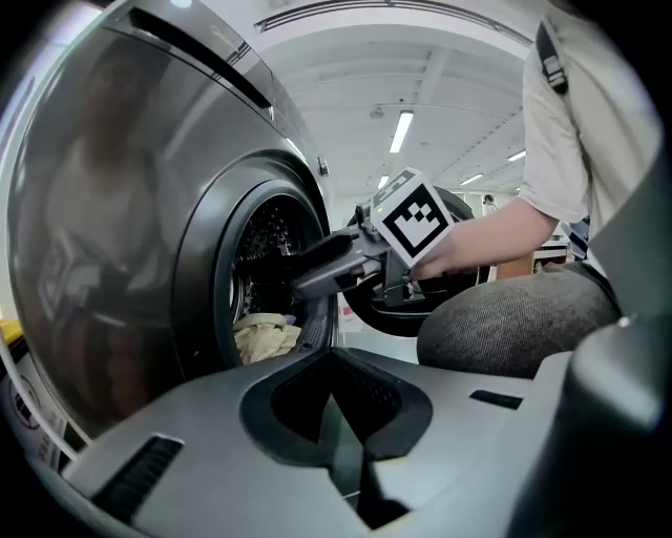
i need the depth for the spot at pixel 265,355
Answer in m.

Around 0.288 m.

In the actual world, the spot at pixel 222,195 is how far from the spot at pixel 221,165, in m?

Around 0.024 m.

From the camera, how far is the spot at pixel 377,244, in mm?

Around 163 mm.

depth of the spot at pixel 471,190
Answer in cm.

Around 389.1 cm.

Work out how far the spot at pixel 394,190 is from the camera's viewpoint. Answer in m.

Around 0.140 m.

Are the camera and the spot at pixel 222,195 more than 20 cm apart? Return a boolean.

False

